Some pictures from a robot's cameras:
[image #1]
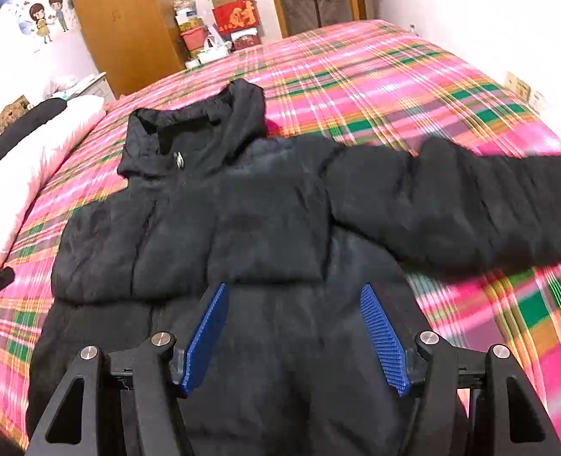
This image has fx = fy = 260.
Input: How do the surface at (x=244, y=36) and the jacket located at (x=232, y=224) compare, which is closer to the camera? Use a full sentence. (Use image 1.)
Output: For the surface at (x=244, y=36) versus the jacket located at (x=232, y=224), closer to the camera is the jacket located at (x=232, y=224).
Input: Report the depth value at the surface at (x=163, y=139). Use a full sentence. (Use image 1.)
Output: The estimated depth of the surface at (x=163, y=139) from the camera is 37.5 cm.
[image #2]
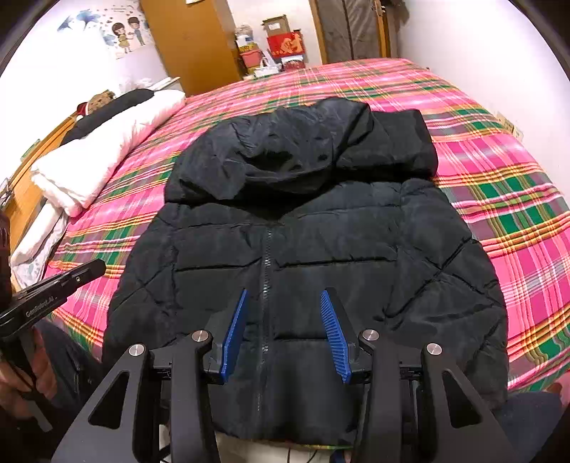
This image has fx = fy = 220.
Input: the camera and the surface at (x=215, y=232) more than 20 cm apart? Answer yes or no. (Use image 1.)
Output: Yes
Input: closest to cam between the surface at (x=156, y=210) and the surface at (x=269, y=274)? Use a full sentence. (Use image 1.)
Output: Looking at the surface at (x=156, y=210) and the surface at (x=269, y=274), the camera sits closer to the surface at (x=269, y=274).
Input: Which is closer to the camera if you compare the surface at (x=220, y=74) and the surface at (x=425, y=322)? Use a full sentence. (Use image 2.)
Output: Weighing the surface at (x=220, y=74) against the surface at (x=425, y=322) for camera distance, the nearer is the surface at (x=425, y=322).
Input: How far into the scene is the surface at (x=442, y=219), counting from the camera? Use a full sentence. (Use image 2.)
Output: The distance between the lens and the surface at (x=442, y=219) is 19.8 cm.
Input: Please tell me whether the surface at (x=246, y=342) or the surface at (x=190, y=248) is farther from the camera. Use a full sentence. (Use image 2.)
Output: Between the surface at (x=246, y=342) and the surface at (x=190, y=248), the one lying at greater depth is the surface at (x=190, y=248).
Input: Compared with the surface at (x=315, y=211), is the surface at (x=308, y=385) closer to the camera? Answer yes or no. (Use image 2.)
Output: Yes
